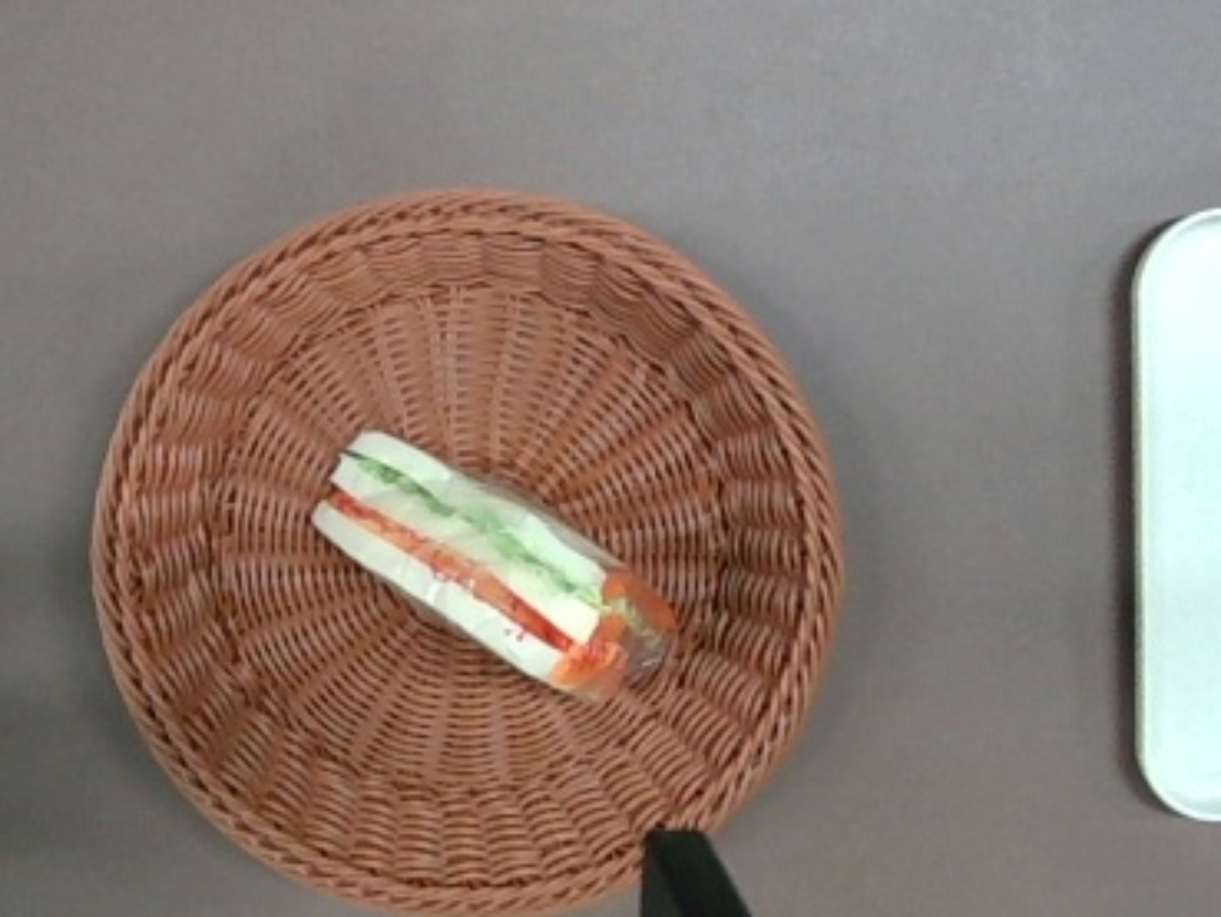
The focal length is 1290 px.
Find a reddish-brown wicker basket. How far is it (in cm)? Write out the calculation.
Position in the image: (527, 336)
Edges: (94, 554), (838, 554)
Apparent size = 838 − 94 = 744 px
True size ≈ 29.3 cm
Distance = focal length × true size / apparent size = 1290 × 29.3 / 744 = 50.8 cm
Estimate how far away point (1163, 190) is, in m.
0.530
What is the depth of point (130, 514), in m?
0.508
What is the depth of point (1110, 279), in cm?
53.6
